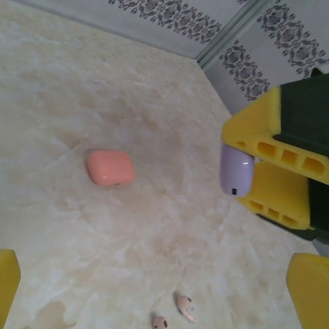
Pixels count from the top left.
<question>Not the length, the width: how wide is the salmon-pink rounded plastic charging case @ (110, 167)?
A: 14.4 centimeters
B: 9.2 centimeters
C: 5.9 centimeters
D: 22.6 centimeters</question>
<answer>C: 5.9 centimeters</answer>
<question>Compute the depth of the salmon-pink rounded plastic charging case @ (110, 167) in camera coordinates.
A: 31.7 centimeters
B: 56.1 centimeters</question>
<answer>A: 31.7 centimeters</answer>
